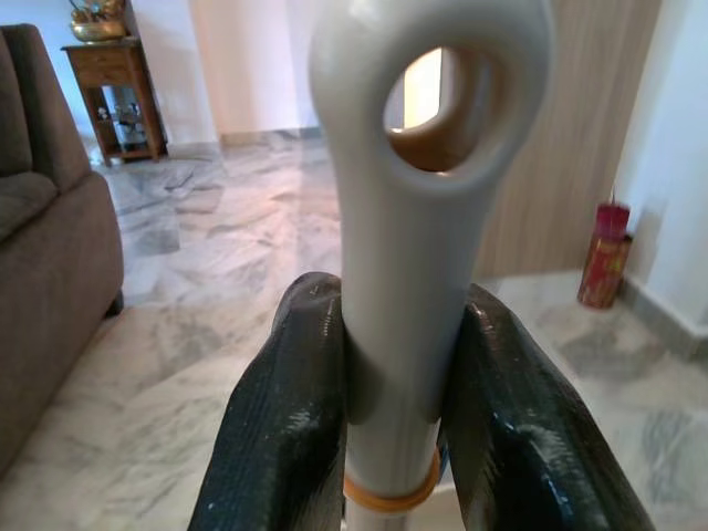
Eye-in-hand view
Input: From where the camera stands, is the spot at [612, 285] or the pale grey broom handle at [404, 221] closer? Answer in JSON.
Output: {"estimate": "pale grey broom handle at [404, 221]"}
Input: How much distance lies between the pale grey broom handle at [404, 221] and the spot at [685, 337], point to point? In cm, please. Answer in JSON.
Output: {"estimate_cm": 132.4}
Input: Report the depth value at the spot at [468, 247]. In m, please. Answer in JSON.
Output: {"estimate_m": 0.065}
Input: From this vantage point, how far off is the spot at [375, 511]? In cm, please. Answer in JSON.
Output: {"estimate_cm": 9.6}
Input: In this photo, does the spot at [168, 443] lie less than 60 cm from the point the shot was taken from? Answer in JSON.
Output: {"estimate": false}
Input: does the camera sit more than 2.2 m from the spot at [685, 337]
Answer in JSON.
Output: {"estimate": false}
